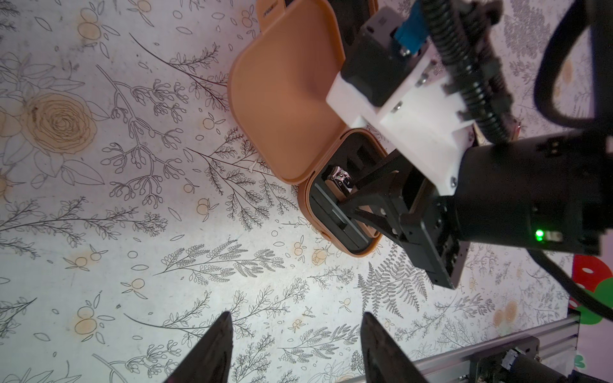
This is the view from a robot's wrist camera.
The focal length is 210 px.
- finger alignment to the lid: Left 1.1 centimeters / up 9.5 centimeters.
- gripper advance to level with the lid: 12.0 centimeters.
